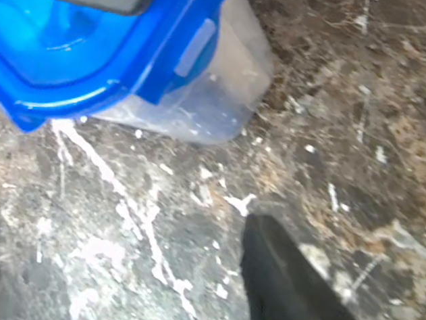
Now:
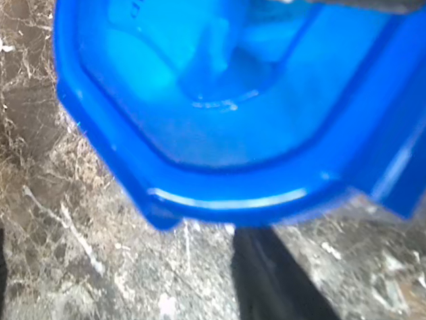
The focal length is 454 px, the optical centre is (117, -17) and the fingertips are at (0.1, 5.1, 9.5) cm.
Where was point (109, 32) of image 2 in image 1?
out of view
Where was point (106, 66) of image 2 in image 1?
out of view
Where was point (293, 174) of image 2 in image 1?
[96, 82]
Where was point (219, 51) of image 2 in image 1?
[65, 17]
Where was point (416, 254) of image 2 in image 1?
[220, 165]
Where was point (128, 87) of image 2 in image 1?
[5, 41]
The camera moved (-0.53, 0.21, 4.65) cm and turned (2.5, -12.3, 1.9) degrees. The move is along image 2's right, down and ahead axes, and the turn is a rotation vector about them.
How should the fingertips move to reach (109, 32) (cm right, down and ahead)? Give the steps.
In image 1: out of view, so can't triangulate
Depth ≈ 9.2 cm
Right of the camera = (x - centre x) × depth / focal length = (109 - 117) × 9.2 / 454 = -0.2 cm
Down from the camera = (y - centre y) × depth / focal length = (32 - (-17)) × 9.2 / 454 = 1.0 cm
Offset = (right, down, depth) - fingertips = (-0.2, 1.0, 9.2) - (0.1, 5.1, 9.5) = (-0.3, -4.1, -0.3) cm
Between the fingers? no
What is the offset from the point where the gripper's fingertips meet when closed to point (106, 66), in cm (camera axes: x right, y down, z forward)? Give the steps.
In image 1: out of view, so can't triangulate
Depth ≈ 9.0 cm
Right of the camera ≈ -0.2 cm
Down from the camera ≈ 1.5 cm
Offset = (right, down, depth) - fingertips = (-0.2, 1.5, 9.0) - (0.1, 5.1, 9.5) = (-0.3, -3.6, -0.5) cm
Between the fingers? no
